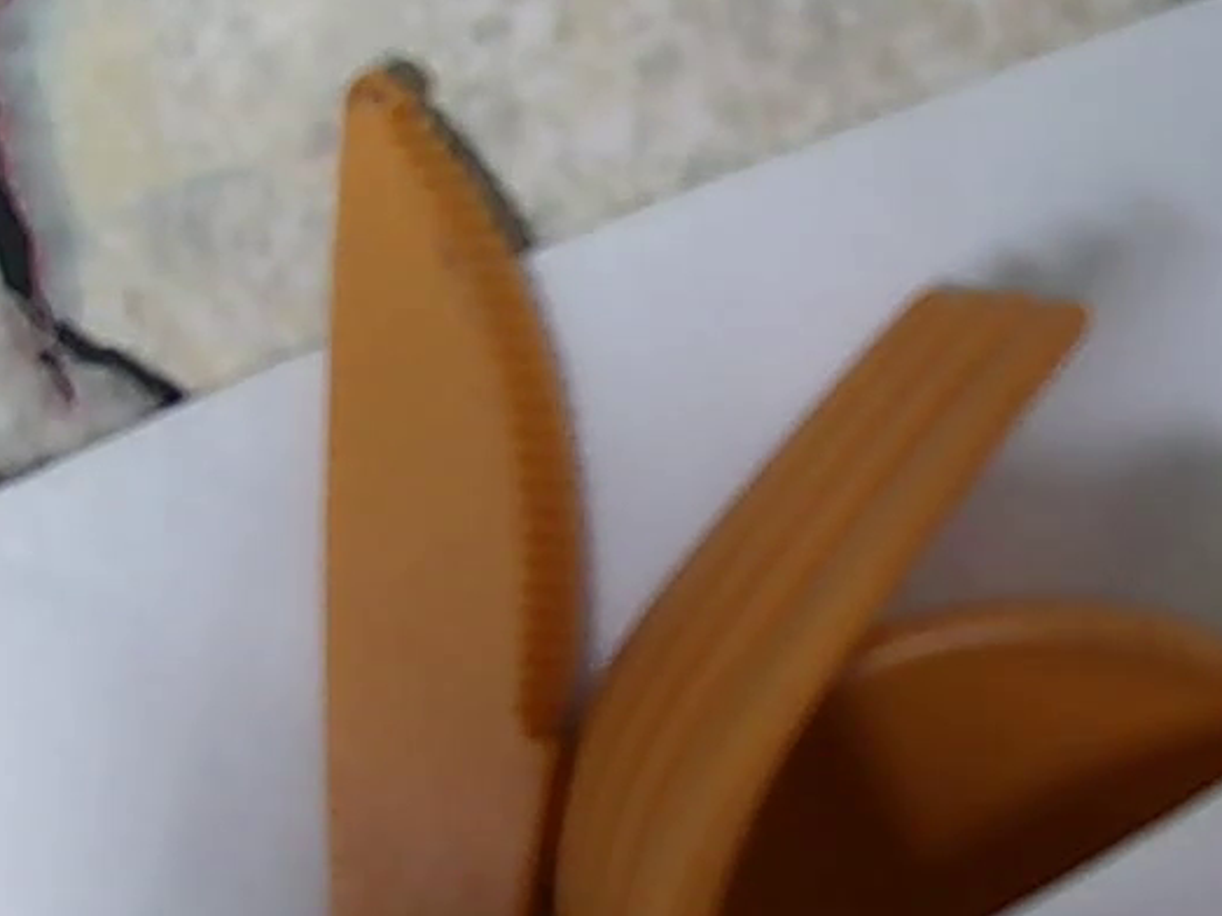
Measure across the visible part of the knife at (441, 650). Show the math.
Actual size ≈ 1.4 cm
Endpoints: (325, 650), (578, 650)
Apparent size = 578 - 325 = 253 px
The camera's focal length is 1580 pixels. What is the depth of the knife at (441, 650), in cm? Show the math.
Distance = focal length * actual size / apparent size = 1580 * 1.4 / 253 = 8.7 cm
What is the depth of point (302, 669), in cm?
8.7
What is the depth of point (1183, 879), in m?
0.064
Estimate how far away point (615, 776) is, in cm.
7.7
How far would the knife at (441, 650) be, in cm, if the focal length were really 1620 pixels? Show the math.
Distance = focal length * actual size / apparent size = 1620 * 1.4 / 253 = 9.0 cm
